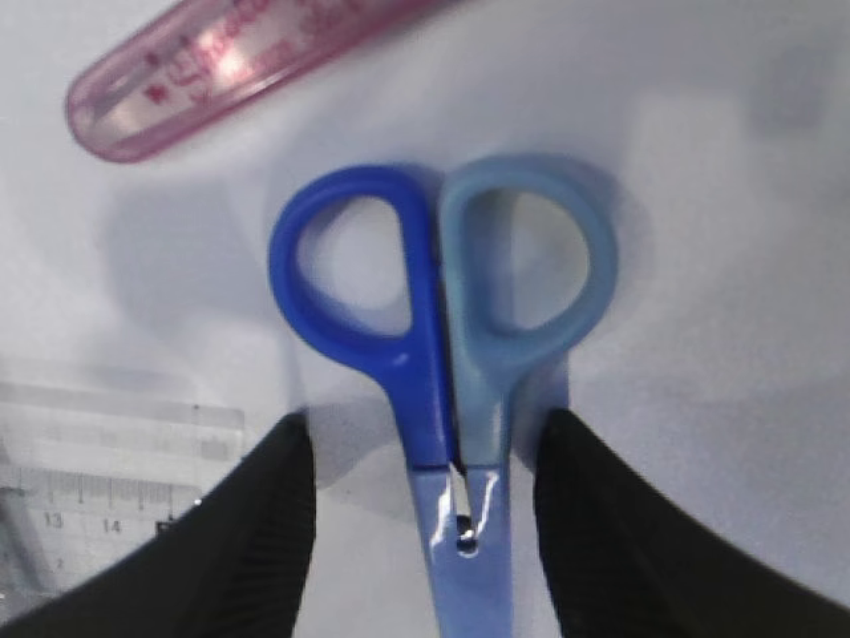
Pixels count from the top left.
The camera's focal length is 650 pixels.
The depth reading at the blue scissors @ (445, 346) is 10.8 cm.
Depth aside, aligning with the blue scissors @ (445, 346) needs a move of 0.4 cm to the right and 2.0 cm up.
